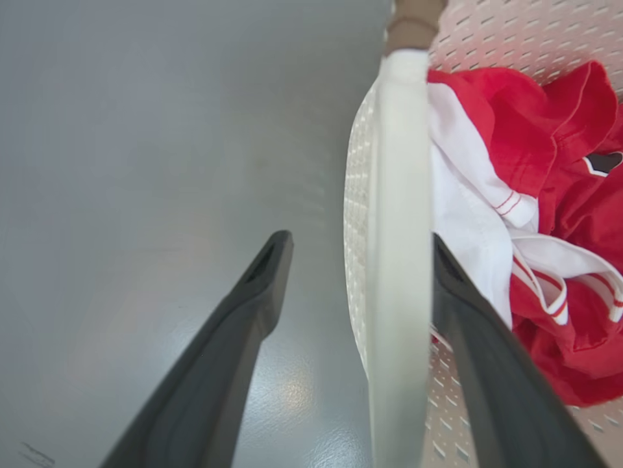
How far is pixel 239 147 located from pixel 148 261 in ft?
0.308

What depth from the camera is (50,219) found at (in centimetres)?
20.0

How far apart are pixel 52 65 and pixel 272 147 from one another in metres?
0.131

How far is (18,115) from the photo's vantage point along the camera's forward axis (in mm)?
187

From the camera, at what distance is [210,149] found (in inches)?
8.17

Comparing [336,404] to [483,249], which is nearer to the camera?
[483,249]

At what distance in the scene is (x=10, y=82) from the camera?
0.183 meters

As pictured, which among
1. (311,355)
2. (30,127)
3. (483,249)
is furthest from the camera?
(311,355)

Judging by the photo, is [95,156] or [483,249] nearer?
[483,249]

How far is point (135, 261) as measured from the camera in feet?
0.697

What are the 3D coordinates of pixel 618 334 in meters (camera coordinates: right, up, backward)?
(0.160, -0.053, -0.147)

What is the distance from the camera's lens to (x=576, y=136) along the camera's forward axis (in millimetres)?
161

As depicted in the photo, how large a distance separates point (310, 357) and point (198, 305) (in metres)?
0.091

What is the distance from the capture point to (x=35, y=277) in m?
0.204

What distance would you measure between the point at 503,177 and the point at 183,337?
0.223 m

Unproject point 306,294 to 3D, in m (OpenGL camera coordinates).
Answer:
(-0.003, -0.044, -0.235)

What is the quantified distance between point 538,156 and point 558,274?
61 mm

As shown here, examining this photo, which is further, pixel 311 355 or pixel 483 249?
pixel 311 355

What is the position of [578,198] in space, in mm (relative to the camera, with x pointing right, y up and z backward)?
(163, 22, -176)

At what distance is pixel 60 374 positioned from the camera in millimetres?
216

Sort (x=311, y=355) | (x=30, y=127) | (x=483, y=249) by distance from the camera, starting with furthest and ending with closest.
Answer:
(x=311, y=355), (x=30, y=127), (x=483, y=249)

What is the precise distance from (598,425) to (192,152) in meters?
0.282

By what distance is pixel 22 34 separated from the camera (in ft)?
0.591
